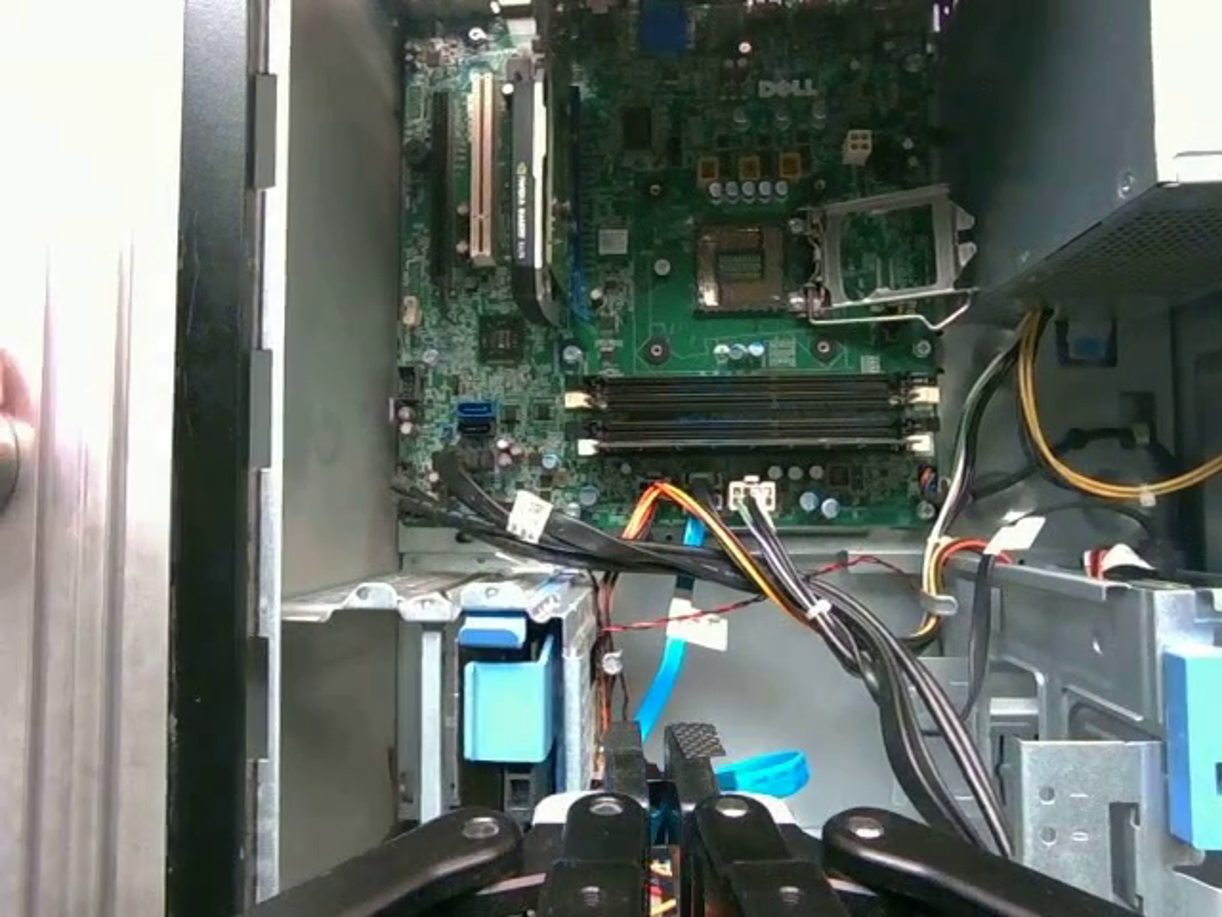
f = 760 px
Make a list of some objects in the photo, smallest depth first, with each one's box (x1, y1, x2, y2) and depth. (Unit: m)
1. blue plastic drive latch: [1163, 644, 1222, 852]; 0.178 m
2. blue plastic drive latch: [456, 613, 527, 650]; 0.199 m
3. blue plastic drive latch: [462, 634, 558, 764]; 0.203 m
4. black cable bundle: [395, 451, 1010, 856]; 0.275 m
5. yellow cable: [653, 481, 802, 613]; 0.287 m
6. yellow cable: [622, 491, 653, 539]; 0.304 m
7. yellow cable: [1018, 313, 1222, 501]; 0.316 m
8. metal CPU socket: [697, 225, 787, 313]; 0.342 m
9. green computer motherboard: [397, 0, 938, 529]; 0.349 m
10. black RAM slot: [430, 92, 454, 304]; 0.352 m

